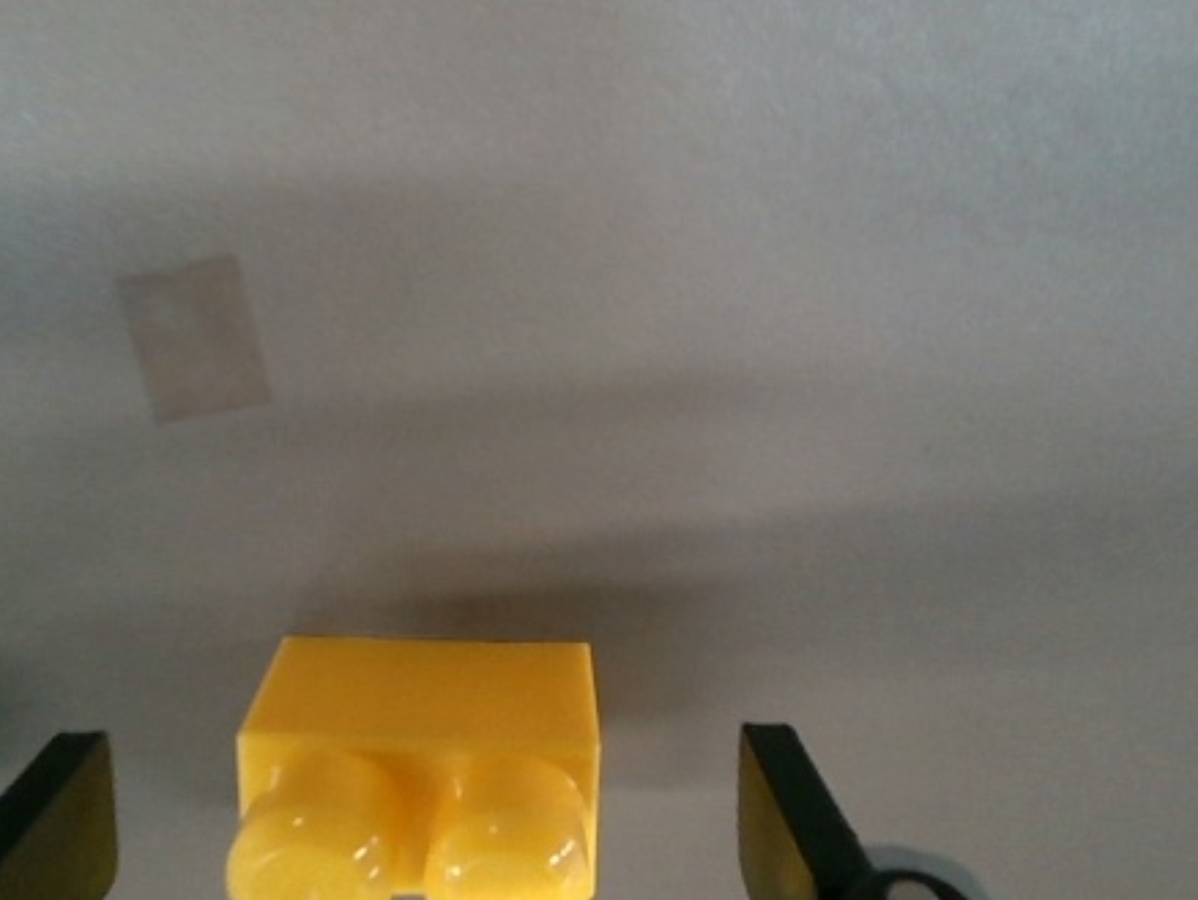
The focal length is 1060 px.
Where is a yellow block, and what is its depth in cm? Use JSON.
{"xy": [408, 767], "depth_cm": 18.3}
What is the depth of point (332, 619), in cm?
21.7
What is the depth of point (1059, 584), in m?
0.214
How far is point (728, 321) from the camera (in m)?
0.203
